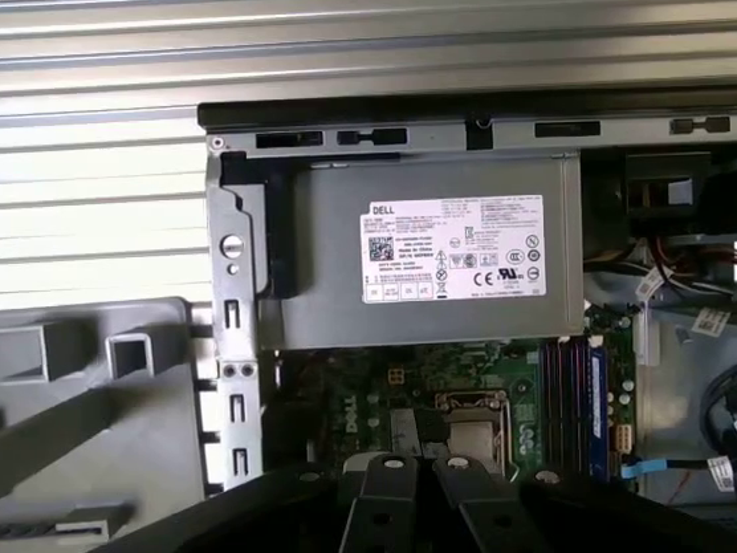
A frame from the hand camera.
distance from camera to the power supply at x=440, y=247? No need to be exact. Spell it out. Twenty-two centimetres.
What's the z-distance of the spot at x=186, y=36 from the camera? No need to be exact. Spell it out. Thirty-seven centimetres.
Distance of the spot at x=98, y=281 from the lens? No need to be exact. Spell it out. Thirty-eight centimetres.
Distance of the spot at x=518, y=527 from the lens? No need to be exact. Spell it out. Nine centimetres.
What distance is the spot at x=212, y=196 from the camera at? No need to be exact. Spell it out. Twenty-one centimetres.
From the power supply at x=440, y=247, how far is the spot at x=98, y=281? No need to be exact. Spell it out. Twenty-eight centimetres.
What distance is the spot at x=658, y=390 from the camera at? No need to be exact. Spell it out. Thirty-eight centimetres.
